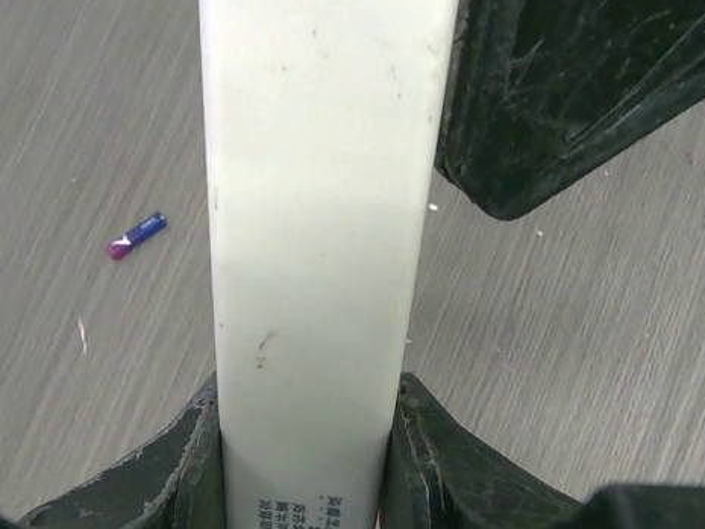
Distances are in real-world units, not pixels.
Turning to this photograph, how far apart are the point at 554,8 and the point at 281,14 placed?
30mm

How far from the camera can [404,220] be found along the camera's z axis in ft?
0.292

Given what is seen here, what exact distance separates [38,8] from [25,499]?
1.202 feet

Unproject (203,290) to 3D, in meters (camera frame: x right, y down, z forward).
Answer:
(-0.094, 0.017, 0.410)

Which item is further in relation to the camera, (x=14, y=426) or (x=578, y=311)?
(x=14, y=426)

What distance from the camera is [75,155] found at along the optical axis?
462 millimetres

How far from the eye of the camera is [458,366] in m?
0.362

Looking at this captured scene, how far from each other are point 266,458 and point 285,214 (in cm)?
4.5

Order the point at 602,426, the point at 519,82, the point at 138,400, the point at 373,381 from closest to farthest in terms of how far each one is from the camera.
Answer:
the point at 519,82 → the point at 373,381 → the point at 602,426 → the point at 138,400

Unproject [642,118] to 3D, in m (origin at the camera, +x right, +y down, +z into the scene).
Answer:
(0.034, -0.017, 0.079)

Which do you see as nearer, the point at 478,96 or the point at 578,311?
the point at 478,96

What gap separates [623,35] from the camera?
0.243ft

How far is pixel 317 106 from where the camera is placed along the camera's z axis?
0.266 ft

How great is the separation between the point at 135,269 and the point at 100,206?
5.6 cm

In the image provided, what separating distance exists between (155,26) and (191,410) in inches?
16.94

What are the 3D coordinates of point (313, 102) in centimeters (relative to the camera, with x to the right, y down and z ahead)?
(-0.5, -2.0, 8.1)

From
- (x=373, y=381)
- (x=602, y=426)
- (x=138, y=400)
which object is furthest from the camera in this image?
(x=138, y=400)

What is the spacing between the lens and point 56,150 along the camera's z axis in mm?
467

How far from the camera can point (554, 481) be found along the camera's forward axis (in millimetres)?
335

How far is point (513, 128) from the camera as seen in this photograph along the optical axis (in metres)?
0.080

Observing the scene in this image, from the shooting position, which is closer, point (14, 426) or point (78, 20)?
point (14, 426)

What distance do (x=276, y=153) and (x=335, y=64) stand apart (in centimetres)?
1.4

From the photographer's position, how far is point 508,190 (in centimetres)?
8.5
